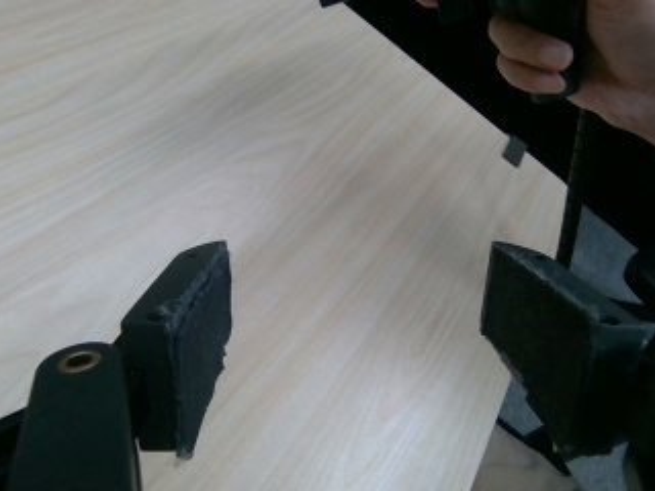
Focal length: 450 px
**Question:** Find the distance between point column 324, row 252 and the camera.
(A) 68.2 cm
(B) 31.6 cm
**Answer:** (B)

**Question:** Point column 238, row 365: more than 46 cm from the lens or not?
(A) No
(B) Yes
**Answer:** (A)

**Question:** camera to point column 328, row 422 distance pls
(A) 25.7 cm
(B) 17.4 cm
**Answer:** (A)

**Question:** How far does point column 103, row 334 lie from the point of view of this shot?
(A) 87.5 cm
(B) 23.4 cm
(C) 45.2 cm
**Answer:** (B)

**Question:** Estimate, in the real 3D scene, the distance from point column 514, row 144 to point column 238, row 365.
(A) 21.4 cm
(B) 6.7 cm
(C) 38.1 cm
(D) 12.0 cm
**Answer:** (C)

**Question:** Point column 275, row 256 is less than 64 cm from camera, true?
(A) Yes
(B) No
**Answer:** (A)

